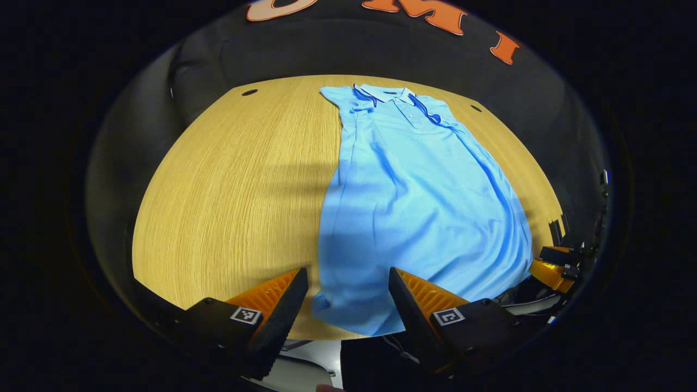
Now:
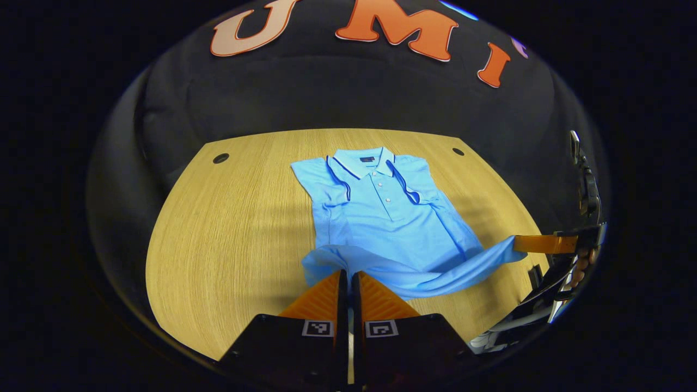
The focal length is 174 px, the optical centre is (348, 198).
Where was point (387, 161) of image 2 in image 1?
[409, 95]
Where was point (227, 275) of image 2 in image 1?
[241, 164]
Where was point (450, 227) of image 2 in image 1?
[470, 147]
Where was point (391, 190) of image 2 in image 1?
[414, 112]
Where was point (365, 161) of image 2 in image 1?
[388, 93]
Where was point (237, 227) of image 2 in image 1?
[263, 127]
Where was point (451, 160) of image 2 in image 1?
[470, 112]
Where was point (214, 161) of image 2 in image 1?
[243, 94]
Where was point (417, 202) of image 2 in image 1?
[438, 123]
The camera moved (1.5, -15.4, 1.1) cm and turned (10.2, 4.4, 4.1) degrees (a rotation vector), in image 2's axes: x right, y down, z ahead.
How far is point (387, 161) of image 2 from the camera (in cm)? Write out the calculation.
In image 1: (409, 95)
Lens distortion: too large to triangulate
Estimated depth ≈ 43.8 cm
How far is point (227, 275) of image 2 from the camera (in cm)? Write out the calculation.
In image 1: (241, 164)
Lens distortion: too large to triangulate
Estimated depth ≈ 21.3 cm
